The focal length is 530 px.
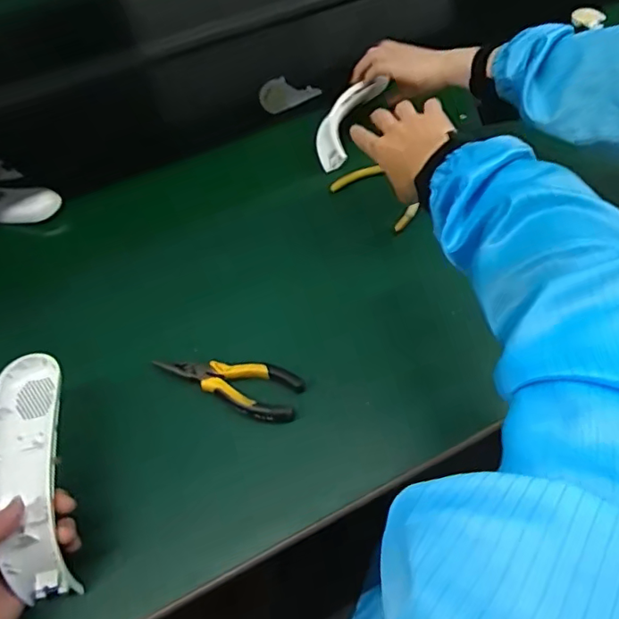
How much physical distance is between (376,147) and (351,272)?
0.14 metres

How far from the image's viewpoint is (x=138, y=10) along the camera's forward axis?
106.3 centimetres

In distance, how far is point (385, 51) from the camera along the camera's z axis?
71.8 centimetres

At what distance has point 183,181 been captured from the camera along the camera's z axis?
74.0 cm

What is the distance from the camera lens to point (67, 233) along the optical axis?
70.6 centimetres

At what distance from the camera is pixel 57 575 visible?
1.375 ft

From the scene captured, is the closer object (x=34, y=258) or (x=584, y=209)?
(x=584, y=209)

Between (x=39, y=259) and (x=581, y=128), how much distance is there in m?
0.64

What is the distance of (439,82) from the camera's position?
2.254ft

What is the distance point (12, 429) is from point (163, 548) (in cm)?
16.2

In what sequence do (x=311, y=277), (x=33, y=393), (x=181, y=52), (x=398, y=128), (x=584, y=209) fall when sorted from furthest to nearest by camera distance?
(x=181, y=52) → (x=311, y=277) → (x=398, y=128) → (x=33, y=393) → (x=584, y=209)

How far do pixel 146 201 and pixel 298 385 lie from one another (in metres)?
0.37

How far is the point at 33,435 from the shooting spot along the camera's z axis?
45.2 cm

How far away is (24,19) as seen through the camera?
1.09m

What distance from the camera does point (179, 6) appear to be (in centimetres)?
108.3

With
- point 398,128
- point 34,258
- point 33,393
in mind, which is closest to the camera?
point 33,393

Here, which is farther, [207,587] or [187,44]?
[187,44]

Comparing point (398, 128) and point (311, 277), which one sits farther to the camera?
point (311, 277)

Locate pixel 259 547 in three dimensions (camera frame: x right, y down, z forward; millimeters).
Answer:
(-41, 197, 435)

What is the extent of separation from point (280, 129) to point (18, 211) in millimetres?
360

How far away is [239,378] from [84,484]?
0.17 metres

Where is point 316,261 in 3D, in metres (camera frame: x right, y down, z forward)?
(0.009, -0.057, 0.629)

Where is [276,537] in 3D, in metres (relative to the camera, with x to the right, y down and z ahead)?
(-0.027, 0.190, 0.439)
